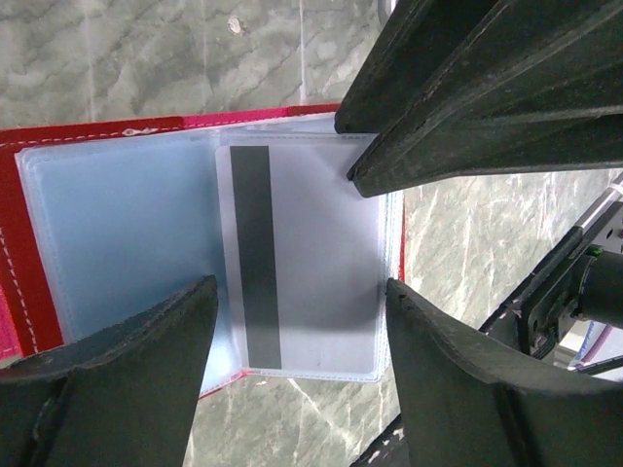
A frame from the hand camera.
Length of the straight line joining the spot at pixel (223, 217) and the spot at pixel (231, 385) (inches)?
2.9 in

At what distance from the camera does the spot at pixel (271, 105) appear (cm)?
15.9 cm

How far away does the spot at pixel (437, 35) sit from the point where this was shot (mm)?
106 mm

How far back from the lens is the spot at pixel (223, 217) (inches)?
5.5 in

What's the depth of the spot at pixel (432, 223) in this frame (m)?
0.234 m

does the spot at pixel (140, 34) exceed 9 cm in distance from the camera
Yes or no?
yes

